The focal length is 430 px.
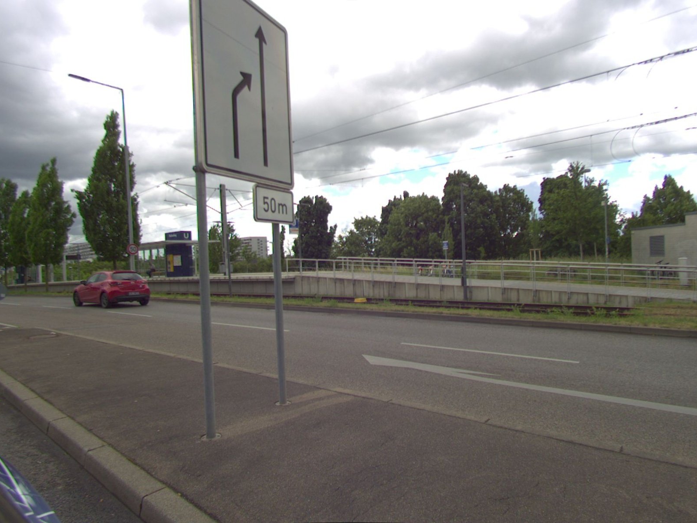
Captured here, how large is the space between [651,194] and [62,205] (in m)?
51.6

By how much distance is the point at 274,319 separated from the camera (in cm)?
1247

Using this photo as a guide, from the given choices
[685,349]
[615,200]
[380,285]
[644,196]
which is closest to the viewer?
[685,349]

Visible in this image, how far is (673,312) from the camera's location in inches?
463

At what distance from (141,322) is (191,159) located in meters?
10.9

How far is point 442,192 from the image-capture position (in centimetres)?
4746

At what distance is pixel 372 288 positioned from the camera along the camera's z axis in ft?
68.5

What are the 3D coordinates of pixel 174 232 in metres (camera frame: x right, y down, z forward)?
(-13.81, -2.19, 34.81)

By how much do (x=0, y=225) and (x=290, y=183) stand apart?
4577cm

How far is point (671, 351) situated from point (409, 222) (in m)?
37.6

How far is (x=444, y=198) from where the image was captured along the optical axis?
4447 centimetres

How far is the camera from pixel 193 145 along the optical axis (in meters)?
3.34

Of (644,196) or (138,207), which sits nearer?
(138,207)

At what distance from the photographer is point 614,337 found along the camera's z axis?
322 inches

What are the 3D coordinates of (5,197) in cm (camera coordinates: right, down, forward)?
(-3083, -561, 3953)

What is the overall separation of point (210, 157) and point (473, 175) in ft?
149

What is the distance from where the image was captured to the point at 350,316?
1272 centimetres

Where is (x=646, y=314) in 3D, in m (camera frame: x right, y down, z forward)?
(7.45, 1.30, 10.76)

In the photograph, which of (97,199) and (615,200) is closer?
(97,199)

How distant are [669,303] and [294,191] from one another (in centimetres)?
1393

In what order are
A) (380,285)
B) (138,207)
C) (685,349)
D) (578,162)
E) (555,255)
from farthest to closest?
(555,255) > (578,162) > (138,207) > (380,285) > (685,349)

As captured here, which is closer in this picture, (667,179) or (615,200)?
(615,200)

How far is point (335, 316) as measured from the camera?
507 inches
